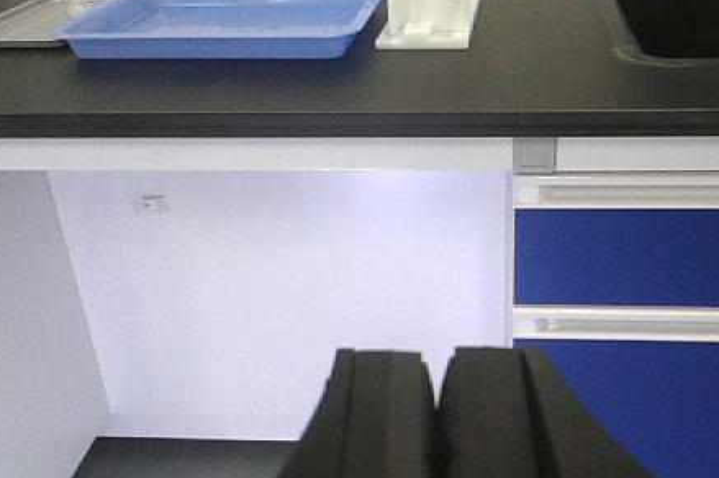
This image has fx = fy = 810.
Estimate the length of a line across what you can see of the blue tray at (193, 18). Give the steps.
Physical span ≈ 32.5 cm
Endpoints: (76, 18), (367, 18)
Span in pixels = 367 - 76 = 291 px
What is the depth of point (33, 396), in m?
1.150
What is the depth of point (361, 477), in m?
0.087
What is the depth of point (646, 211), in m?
0.735
